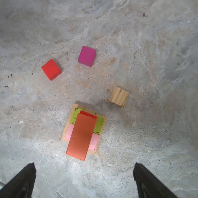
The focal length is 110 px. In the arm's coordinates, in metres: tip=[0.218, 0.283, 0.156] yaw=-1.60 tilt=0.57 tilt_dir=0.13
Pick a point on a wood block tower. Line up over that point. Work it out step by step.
Wood block tower: pixel (81, 135)
Spot straight below the gripper: (87, 148)
Gap right in the picture ≈ -0.008 m
Gap up in the picture ≈ 0.018 m
Picture right, in the arm's axes = (cos(yaw), sin(yaw)) = (cos(-1.60), sin(-1.60)) = (-0.029, -1.000)
Picture up, in the arm's axes = (-sin(yaw), cos(yaw)) = (1.000, -0.029)
Move = gap right * picture right + gap up * picture up = -0.008 * (-0.029, -1.000) + 0.018 * (1.000, -0.029) = (0.018, 0.007) m
New position = tip + move = (0.218, 0.283) + (0.018, 0.007) = (0.236, 0.290) m
Distance to move = sqrt(0.018^2 + 0.007^2) = 0.019 m
Lined up to begin with (within 0.02 m)? 0.019 < 0.02, so yes
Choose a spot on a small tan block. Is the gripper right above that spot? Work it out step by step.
Small tan block: pixel (119, 96)
Spot straight below the gripper: (87, 148)
Gap right in the picture ≈ 0.062 m
Gap up in the picture ≈ 0.082 m
Picture right, in the arm's axes = (cos(yaw), sin(yaw)) = (cos(-1.60), sin(-1.60)) = (-0.029, -1.000)
Picture up, in the arm's axes = (-sin(yaw), cos(yaw)) = (1.000, -0.029)
Move = gap right * picture right + gap up * picture up = 0.062 * (-0.029, -1.000) + 0.082 * (1.000, -0.029) = (0.080, -0.064) m
New position = tip + move = (0.218, 0.283) + (0.080, -0.064) = (0.298, 0.219) m
Distance to move = sqrt(0.080^2 + (-0.064)^2) = 0.102 m
Lined up (within 0.02 m)? 0.102 >= 0.02, so no
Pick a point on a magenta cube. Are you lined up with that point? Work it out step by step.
Magenta cube: pixel (86, 55)
Spot straight below the gripper: (87, 148)
Gap right in the picture ≈ -0.003 m
Gap up in the picture ≈ 0.163 m
Picture right, in the arm's axes = (cos(yaw), sin(yaw)) = (cos(-1.60), sin(-1.60)) = (-0.029, -1.000)
Picture up, in the arm's axes = (-sin(yaw), cos(yaw)) = (1.000, -0.029)
Move = gap right * picture right + gap up * picture up = -0.003 * (-0.029, -1.000) + 0.163 * (1.000, -0.029) = (0.163, -0.002) m
New position = tip + move = (0.218, 0.283) + (0.163, -0.002) = (0.381, 0.281) m
Distance to move = sqrt(0.163^2 + (-0.002)^2) = 0.163 m
Lined up (within 0.02 m)? 0.163 >= 0.02, so no
